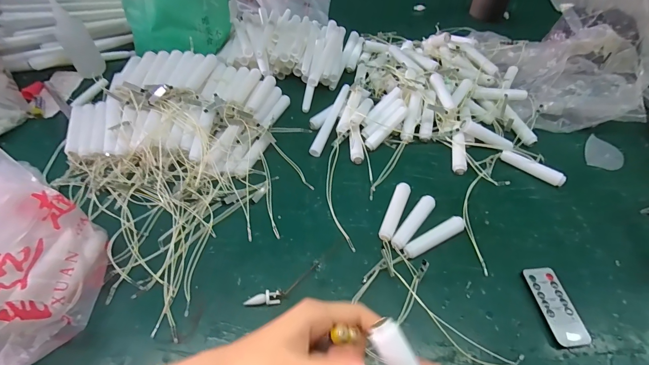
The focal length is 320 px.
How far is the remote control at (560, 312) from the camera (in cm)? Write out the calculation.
Opposite edges: (534, 268), (577, 346)
Real span across the view ≈ 10.0 cm
Span in the image = √((577 - 534)² + (346 - 268)²) = 89 px
Depth = focal length · real span / span in the image = 320 · 10.0 / 89 = 36.0 cm
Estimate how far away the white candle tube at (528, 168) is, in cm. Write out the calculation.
Opposite edges: (501, 152), (564, 183)
Real span across the view ≈ 10.6 cm
Span in the image = √((564 - 501)² + (183 - 152)²) = 70 px
Depth = focal length · real span / span in the image = 320 · 10.6 / 70 = 48.5 cm
